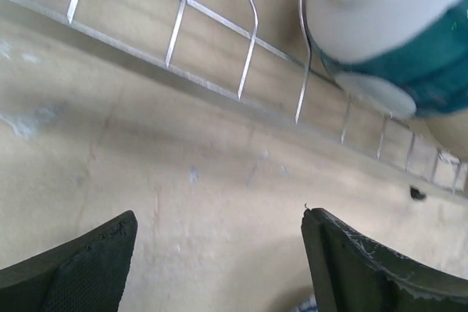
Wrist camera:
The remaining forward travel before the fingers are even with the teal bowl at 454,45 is 4 cm.
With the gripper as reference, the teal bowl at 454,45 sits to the right.
